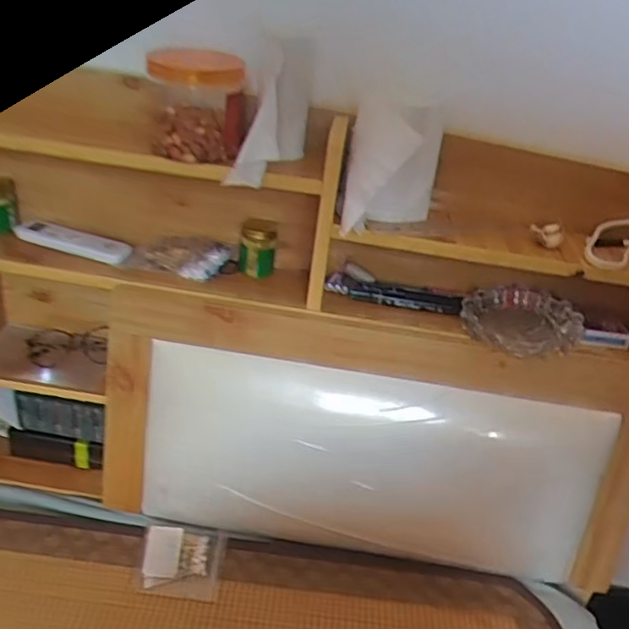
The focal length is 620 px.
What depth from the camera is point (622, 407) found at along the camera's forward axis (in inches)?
27.90

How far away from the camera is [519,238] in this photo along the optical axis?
2.293 ft

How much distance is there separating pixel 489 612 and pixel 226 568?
315 millimetres

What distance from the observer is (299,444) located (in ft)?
2.359

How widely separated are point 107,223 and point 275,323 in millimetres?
275

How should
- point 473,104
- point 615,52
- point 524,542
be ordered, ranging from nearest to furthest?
1. point 615,52
2. point 473,104
3. point 524,542

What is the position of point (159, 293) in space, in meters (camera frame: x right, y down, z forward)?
(-0.176, -0.024, 0.709)

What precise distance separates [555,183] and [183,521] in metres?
0.605

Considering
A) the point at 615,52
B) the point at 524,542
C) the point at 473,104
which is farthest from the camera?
the point at 524,542

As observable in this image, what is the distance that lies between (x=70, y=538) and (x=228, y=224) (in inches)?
16.94

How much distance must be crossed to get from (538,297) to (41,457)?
2.223ft

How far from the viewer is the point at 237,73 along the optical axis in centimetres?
62.3

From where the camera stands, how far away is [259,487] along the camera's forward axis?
738 millimetres

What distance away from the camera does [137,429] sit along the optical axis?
755mm

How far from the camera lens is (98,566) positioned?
2.409ft

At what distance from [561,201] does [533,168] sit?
0.058 meters

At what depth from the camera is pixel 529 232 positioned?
0.722m

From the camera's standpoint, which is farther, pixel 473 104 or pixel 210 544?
pixel 210 544

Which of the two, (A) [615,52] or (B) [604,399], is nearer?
(A) [615,52]

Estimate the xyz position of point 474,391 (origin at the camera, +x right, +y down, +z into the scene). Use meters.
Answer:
(0.182, 0.088, 0.708)

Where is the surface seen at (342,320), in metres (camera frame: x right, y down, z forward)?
(0.032, 0.007, 0.707)

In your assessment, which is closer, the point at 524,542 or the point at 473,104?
the point at 473,104

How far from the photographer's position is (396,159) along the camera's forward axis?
61.1cm
